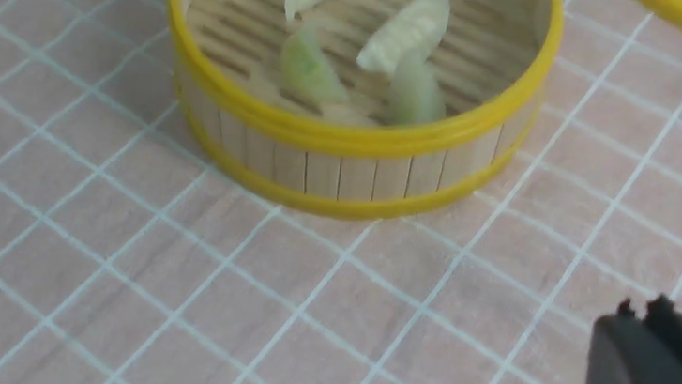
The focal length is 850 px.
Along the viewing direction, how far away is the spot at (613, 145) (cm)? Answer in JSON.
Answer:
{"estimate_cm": 50}
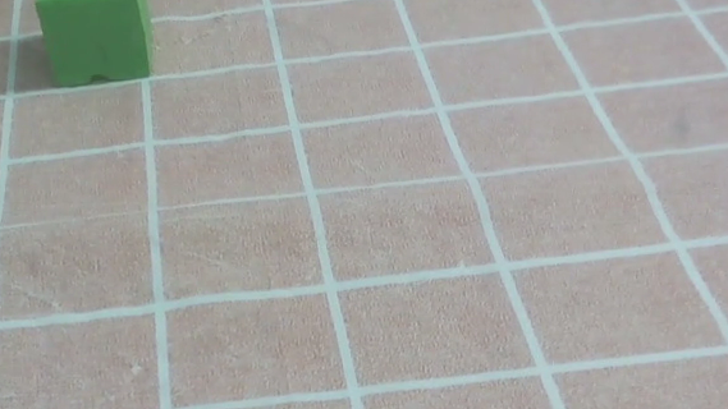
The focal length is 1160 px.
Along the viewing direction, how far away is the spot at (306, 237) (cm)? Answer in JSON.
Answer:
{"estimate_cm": 34}
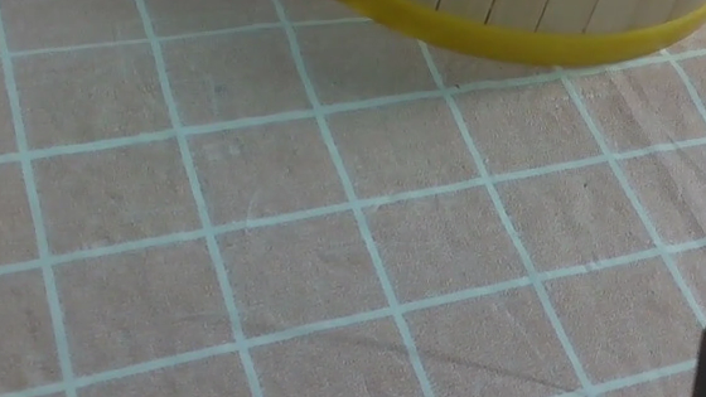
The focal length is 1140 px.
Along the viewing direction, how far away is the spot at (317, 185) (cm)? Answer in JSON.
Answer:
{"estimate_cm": 38}
